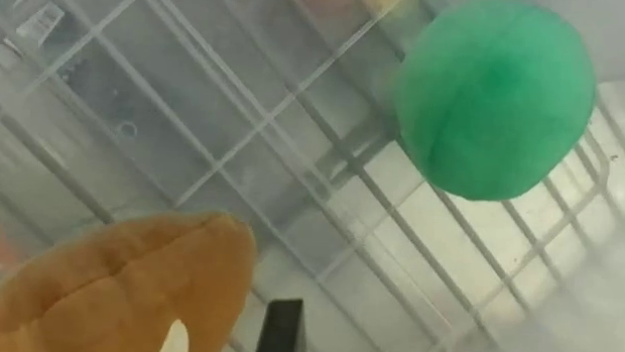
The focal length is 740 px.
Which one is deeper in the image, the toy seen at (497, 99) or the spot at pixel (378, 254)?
the spot at pixel (378, 254)
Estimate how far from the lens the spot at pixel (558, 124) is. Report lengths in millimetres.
227 millimetres
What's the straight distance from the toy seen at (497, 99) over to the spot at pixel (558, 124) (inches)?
0.8 inches
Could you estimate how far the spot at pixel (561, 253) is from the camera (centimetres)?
31.9 centimetres
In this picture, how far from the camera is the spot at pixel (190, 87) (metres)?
0.269 metres
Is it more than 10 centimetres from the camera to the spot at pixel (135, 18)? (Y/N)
Y
